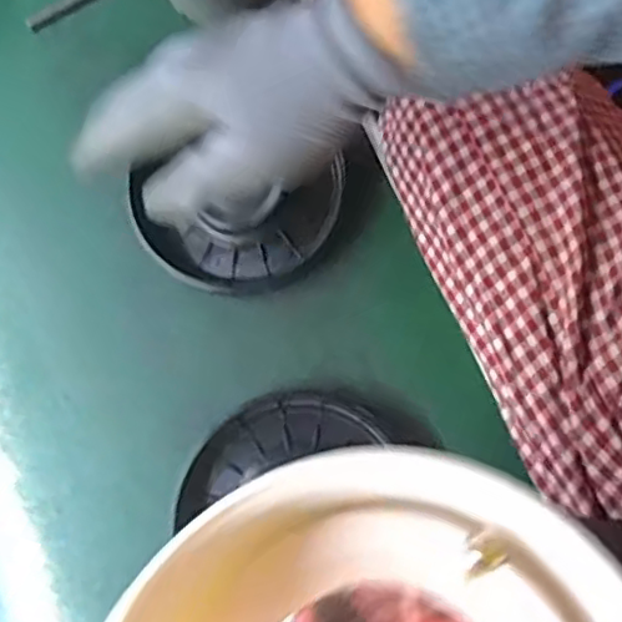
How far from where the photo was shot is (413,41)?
10.55 inches

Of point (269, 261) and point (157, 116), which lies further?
point (269, 261)

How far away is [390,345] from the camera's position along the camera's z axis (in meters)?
0.49

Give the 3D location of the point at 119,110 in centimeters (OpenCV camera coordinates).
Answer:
(-8.8, -9.3, 34.1)

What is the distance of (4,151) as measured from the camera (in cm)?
51.8

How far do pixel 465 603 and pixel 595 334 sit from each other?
0.657 ft

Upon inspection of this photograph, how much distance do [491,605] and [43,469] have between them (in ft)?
1.09

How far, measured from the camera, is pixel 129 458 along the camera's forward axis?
484 mm

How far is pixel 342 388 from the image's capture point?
18.88 inches

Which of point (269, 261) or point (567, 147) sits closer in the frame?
point (567, 147)

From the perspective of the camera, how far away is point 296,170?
1.006 feet

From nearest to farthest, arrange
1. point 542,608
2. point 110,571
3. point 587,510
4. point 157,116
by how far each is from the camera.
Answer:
point 542,608 → point 157,116 → point 587,510 → point 110,571

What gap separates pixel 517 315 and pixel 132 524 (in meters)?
0.26

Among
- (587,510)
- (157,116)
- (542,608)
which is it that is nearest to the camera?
(542,608)

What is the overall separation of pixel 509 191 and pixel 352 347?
5.70 inches

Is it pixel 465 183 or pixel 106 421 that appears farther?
pixel 106 421

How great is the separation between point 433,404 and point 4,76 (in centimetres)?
37.1

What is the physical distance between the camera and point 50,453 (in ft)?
1.60

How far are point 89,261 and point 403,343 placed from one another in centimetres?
21.4

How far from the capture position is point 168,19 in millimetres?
496

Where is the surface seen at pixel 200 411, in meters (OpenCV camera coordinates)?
(-0.068, 0.060, 0.487)

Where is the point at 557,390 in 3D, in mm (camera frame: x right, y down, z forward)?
(131, 41, 398)

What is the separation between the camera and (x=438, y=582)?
237mm
